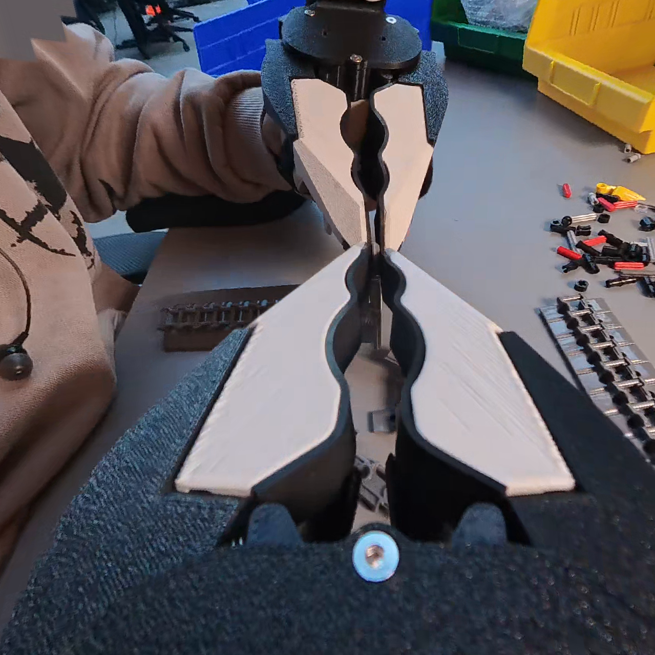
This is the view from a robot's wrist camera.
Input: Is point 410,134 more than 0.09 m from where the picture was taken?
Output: Yes
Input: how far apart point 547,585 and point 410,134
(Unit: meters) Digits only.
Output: 0.174
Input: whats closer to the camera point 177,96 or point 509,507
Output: point 509,507
